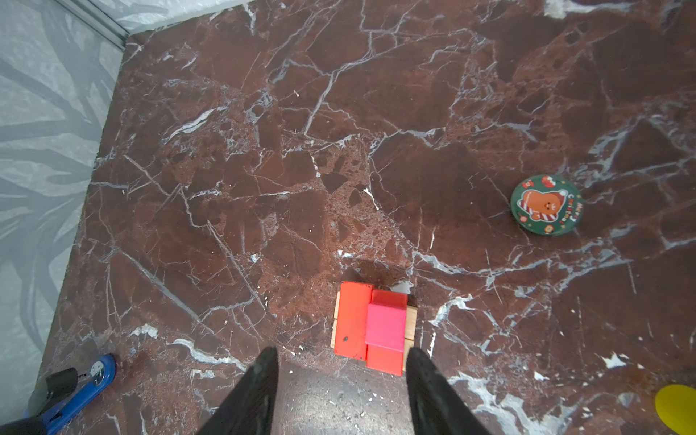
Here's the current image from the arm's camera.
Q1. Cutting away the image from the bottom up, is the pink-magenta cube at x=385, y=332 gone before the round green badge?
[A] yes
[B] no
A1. A

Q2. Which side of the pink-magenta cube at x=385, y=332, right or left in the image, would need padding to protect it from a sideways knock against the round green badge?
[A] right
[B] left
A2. A

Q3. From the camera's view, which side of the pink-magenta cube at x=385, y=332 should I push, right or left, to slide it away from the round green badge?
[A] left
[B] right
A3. B

